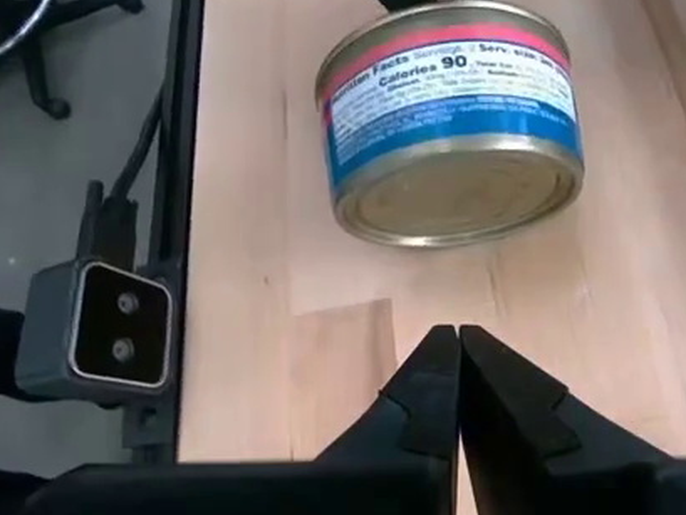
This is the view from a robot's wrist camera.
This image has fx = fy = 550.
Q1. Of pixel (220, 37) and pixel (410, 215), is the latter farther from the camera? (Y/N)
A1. N

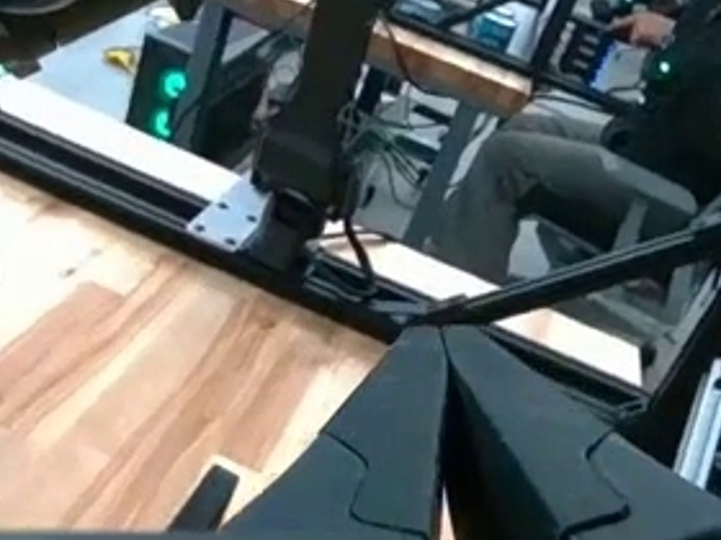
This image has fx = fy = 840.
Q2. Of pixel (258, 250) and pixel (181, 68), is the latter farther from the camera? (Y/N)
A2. Y

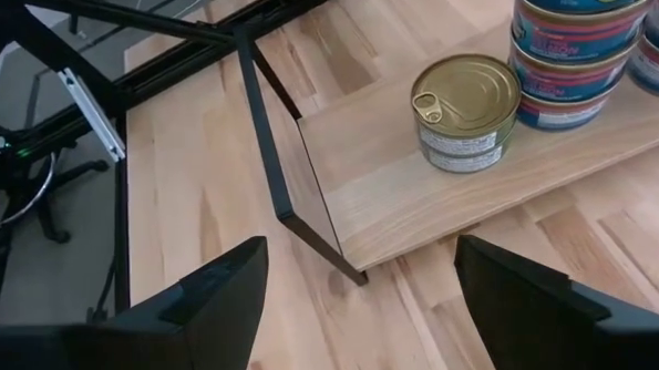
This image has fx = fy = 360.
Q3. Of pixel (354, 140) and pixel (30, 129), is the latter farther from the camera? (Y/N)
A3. Y

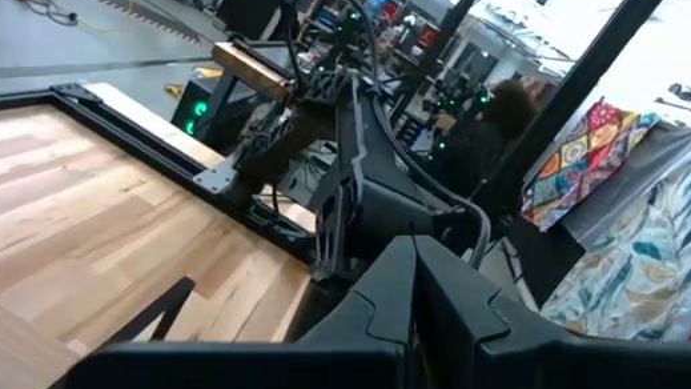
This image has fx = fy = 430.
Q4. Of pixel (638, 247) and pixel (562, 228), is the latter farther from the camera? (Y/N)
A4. Y

